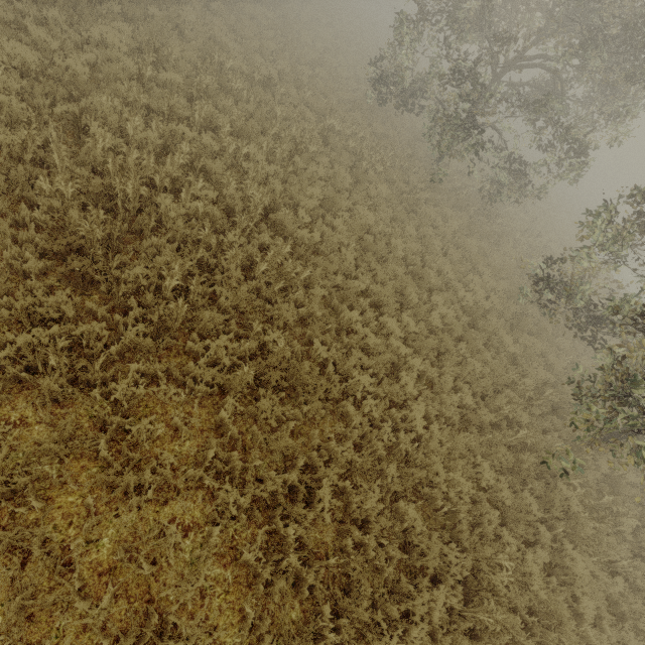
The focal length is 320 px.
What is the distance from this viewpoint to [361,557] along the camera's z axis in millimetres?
4648

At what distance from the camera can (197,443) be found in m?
4.82

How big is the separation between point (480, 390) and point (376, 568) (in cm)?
511

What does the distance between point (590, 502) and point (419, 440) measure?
4975 mm

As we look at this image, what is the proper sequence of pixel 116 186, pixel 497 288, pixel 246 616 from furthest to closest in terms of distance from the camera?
1. pixel 497 288
2. pixel 116 186
3. pixel 246 616

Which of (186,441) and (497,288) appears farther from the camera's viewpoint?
(497,288)

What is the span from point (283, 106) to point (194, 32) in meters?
4.49

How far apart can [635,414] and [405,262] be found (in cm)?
675

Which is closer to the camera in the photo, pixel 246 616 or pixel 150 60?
pixel 246 616

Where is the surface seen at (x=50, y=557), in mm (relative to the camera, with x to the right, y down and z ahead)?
(-2958, 2562, 3512)

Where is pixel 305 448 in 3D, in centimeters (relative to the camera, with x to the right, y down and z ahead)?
(-29, 220, 561)

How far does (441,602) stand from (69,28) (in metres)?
15.0

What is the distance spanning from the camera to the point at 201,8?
12883 millimetres

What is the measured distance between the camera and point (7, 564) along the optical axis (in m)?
3.34

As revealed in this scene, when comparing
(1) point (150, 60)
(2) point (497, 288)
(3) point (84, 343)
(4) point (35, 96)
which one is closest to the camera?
(3) point (84, 343)

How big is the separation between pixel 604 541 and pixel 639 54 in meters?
13.4

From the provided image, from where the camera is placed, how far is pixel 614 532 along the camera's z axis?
8.38 m

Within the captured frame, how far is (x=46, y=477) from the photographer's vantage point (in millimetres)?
3801

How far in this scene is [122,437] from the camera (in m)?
4.41

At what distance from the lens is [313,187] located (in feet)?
31.0

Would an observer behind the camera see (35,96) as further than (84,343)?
Yes

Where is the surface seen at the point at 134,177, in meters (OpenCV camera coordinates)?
(-3.61, -2.78, 6.20)

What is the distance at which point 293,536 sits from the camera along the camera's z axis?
4.50 metres
